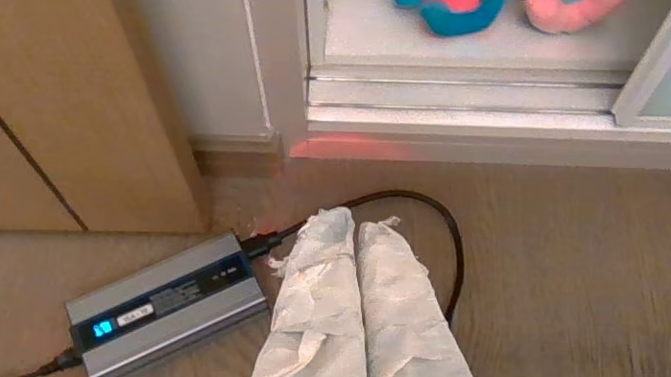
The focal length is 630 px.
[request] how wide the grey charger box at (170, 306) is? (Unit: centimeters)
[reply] 10.9 centimeters
